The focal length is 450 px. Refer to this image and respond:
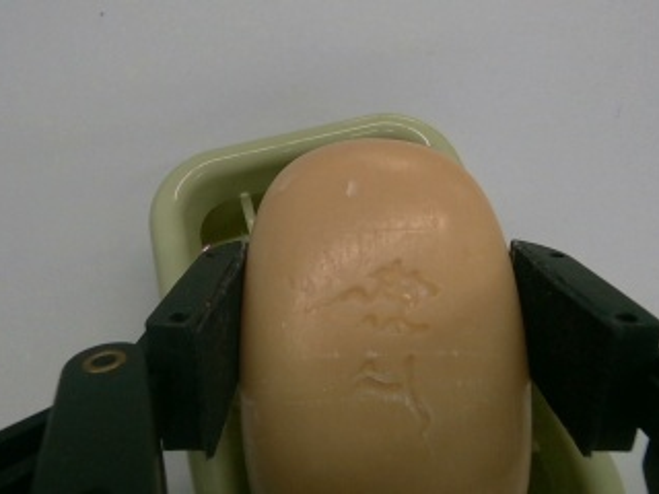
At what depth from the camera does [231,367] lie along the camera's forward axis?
8.1 cm

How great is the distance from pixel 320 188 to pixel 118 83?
0.127 metres

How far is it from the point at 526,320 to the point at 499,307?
11 millimetres

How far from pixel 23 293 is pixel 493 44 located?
198 millimetres

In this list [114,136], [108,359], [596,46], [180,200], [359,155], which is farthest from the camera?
[596,46]

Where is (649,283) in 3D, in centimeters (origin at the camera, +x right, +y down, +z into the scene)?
(10.6, 1.2, 14.7)

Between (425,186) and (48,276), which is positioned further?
(48,276)

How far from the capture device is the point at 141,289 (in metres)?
0.139

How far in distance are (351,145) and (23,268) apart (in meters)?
0.114

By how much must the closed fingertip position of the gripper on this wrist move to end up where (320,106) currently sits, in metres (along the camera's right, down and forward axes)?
(-0.014, -0.061, 0.057)

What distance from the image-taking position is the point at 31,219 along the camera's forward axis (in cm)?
14.7

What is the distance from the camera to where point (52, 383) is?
12.6 centimetres

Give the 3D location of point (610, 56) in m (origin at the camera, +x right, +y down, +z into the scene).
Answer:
(0.120, -0.081, 0.188)

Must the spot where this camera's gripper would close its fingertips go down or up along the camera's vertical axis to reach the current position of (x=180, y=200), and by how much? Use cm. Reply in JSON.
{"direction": "up", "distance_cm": 2.0}

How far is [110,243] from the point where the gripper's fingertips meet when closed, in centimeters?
8.7

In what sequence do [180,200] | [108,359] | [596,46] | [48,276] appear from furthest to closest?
[596,46]
[48,276]
[180,200]
[108,359]

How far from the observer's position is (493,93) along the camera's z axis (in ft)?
0.580

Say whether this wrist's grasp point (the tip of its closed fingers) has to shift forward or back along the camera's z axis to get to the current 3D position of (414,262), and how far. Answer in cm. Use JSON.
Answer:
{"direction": "back", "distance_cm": 3.5}

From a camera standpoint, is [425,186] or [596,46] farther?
[596,46]

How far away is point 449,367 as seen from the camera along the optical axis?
0.075 metres

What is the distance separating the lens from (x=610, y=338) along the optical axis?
2.60 inches

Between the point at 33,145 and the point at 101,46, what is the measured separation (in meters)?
0.051

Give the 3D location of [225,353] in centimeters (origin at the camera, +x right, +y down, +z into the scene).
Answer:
(-1.8, 1.9, 7.9)

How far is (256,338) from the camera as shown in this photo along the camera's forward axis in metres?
0.080

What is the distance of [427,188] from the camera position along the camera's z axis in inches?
3.37

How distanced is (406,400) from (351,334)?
0.014 metres
